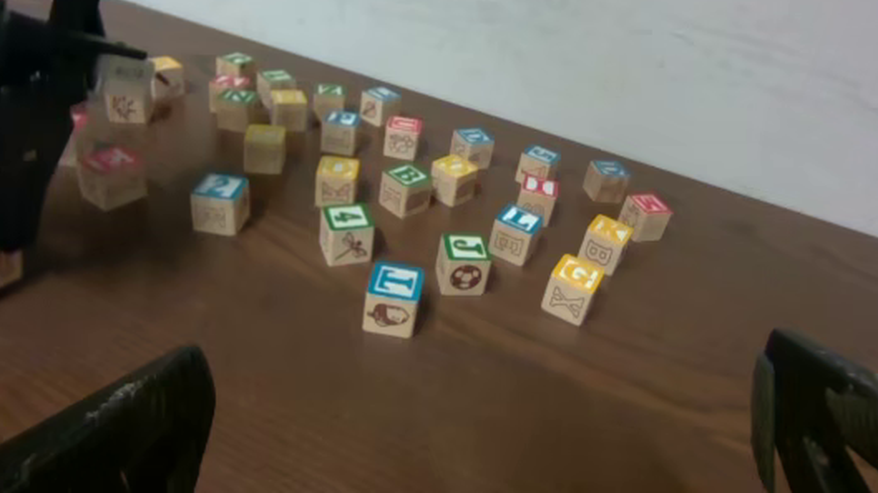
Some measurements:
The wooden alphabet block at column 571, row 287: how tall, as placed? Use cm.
3.3 centimeters

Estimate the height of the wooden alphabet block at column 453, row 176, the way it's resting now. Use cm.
3.3 centimeters

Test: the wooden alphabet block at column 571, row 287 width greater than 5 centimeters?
no

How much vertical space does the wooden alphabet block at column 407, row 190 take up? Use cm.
3.2 centimeters

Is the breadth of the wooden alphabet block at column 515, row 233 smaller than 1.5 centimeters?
no

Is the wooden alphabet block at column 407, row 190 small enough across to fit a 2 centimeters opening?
no

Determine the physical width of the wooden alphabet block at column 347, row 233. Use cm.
3.7 centimeters

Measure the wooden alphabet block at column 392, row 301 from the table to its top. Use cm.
3.3 centimeters

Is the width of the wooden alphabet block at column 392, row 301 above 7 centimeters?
no

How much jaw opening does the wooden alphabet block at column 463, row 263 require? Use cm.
3.5 centimeters

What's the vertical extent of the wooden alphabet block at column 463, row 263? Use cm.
3.2 centimeters

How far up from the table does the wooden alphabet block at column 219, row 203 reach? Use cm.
3.2 centimeters

